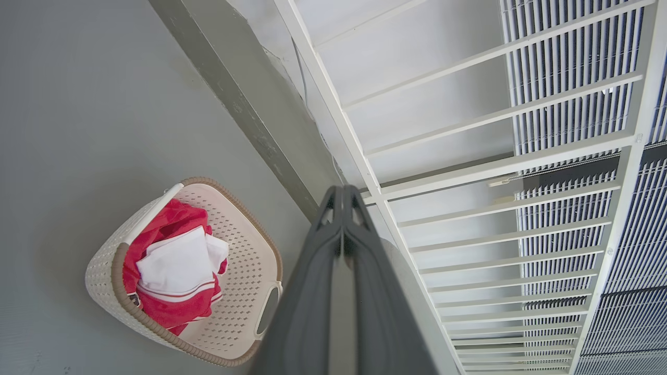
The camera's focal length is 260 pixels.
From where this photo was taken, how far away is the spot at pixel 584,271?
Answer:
106.4 centimetres
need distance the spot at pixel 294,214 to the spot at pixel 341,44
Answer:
62.9 centimetres
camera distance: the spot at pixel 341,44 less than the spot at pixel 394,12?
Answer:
nope
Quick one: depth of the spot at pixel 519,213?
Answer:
99.4 centimetres
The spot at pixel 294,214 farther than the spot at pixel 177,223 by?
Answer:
45.3 centimetres
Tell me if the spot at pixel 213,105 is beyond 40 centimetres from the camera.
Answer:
yep
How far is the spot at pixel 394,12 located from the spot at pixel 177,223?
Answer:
65.2 centimetres
